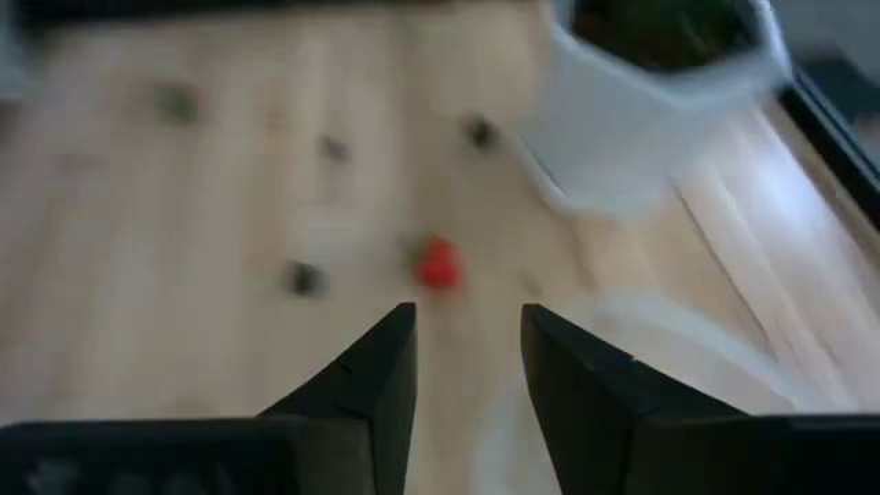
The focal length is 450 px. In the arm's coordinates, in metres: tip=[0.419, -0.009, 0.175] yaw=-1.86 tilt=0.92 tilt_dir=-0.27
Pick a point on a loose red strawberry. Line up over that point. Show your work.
Loose red strawberry: at (439, 261)
Spot straight below the gripper: (465, 446)
Error right in the picture ≈ -0.015 m
Error up in the picture ≈ 0.109 m
Picture right, in the arm's axes = (cos(yaw), sin(yaw)) = (cos(-1.86), sin(-1.86)) = (-0.285, -0.958)
Picture up, in the arm's axes = (-sin(yaw), cos(yaw)) = (0.958, -0.285)
Move = error right × picture right + error up × picture up = -0.015 × (-0.285, -0.958) + 0.109 × (0.958, -0.285) = (0.109, -0.017) m
Goal = tip + move = (0.419, -0.009) + (0.109, -0.017) = (0.528, -0.026) m
Distance to move = √(0.109² + (-0.017)²) = 0.110 m
Lined up before the move (within 0.02 m)? 0.110 ≥ 0.02, so no
